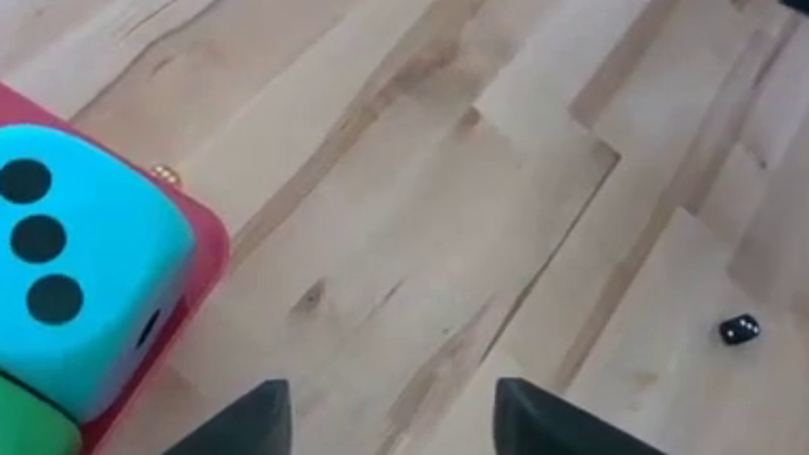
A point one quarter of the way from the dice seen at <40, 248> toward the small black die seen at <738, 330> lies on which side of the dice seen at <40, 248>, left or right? right
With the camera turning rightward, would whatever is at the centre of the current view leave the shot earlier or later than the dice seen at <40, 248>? later
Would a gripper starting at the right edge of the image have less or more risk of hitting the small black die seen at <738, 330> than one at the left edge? more
